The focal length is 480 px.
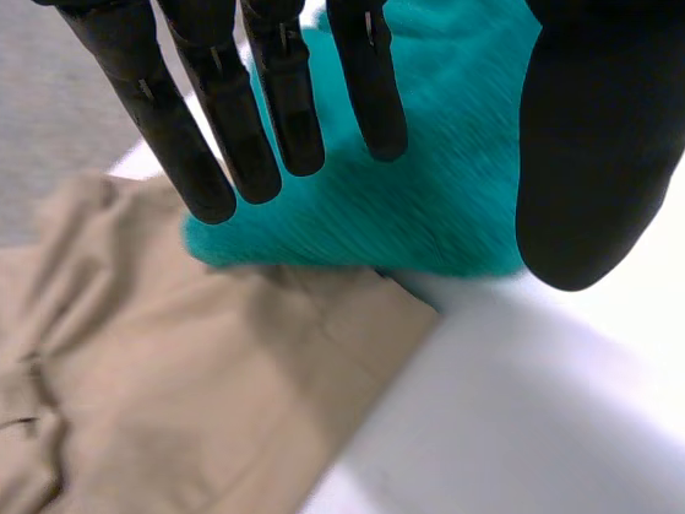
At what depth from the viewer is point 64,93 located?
55.1 centimetres

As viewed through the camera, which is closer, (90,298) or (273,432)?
(273,432)

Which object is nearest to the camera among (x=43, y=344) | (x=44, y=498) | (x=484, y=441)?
(x=484, y=441)

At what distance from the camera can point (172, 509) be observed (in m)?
0.17

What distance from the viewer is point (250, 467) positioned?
0.17 m

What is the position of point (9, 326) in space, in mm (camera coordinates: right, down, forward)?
(-213, 45, 311)

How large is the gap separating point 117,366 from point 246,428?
134 millimetres

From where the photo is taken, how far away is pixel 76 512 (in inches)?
6.53

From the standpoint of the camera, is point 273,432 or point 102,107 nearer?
point 273,432

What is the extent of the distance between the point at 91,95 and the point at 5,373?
40.5 centimetres

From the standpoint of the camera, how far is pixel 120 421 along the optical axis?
18.8 centimetres

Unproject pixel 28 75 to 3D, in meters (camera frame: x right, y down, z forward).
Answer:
(-0.344, -0.199, 0.529)

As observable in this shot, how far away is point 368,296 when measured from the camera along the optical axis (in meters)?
0.19

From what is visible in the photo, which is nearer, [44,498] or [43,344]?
[44,498]

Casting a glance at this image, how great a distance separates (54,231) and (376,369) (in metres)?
0.29

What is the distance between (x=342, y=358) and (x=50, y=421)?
0.583 ft

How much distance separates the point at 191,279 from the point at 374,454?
6.16 inches

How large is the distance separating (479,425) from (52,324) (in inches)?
10.80

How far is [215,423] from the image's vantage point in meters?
0.19

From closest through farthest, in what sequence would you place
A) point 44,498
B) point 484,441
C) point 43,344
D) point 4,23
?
point 484,441, point 44,498, point 43,344, point 4,23

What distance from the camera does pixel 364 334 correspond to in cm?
18.4

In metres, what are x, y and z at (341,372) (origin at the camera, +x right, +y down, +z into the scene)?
(0.000, 0.043, 0.180)

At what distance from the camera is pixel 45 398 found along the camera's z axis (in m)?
0.28
